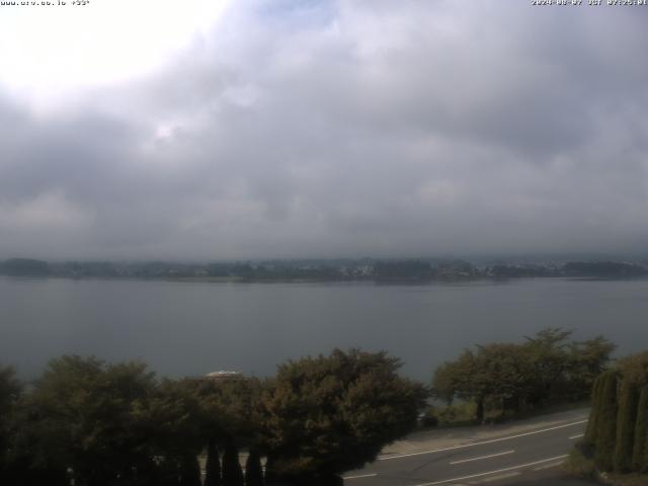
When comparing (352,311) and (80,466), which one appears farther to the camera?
(352,311)

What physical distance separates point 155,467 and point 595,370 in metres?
24.3

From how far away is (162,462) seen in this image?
11008mm

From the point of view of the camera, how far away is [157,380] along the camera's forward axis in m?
12.1

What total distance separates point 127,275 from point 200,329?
22765mm

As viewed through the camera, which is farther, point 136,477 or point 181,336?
point 181,336

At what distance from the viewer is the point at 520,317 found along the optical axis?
60.4m

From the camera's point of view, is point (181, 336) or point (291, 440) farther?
point (181, 336)

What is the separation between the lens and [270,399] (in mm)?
12430

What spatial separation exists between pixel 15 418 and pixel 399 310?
5652 cm

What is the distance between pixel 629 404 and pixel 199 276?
6370cm

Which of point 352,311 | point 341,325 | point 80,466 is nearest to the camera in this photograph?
point 80,466

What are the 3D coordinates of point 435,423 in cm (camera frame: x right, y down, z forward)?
(442, 714, 2647)

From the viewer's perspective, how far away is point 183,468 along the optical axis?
11.4m

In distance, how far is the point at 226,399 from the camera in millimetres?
13977

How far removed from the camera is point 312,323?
180 ft

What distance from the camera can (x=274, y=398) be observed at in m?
12.3

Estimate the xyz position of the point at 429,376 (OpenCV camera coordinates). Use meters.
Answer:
(5.56, 7.00, 35.22)

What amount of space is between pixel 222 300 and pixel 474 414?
50.4 m

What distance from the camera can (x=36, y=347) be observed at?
33531mm

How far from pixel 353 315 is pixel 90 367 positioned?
50.8 metres

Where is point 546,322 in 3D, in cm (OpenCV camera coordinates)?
(1895, 678, 5709)

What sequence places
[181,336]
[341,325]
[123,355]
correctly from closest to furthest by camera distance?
[123,355] < [181,336] < [341,325]
